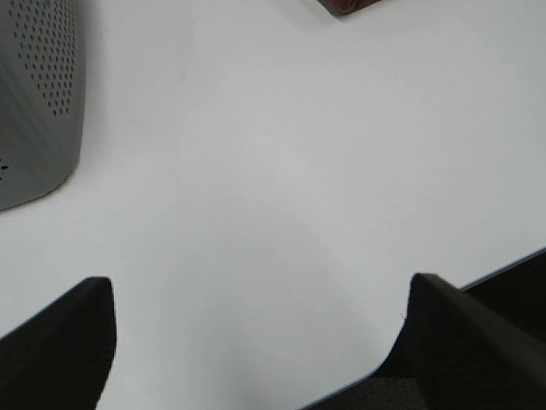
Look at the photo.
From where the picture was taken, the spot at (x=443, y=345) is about 10.3 cm away.
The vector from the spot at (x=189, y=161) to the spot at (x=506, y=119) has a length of 28.8 cm.
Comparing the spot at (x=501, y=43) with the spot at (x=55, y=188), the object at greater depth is the spot at (x=501, y=43).
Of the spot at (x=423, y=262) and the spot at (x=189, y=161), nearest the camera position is the spot at (x=423, y=262).
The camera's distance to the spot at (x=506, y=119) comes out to 43.6 cm.
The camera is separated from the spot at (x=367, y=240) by 38.2 cm.
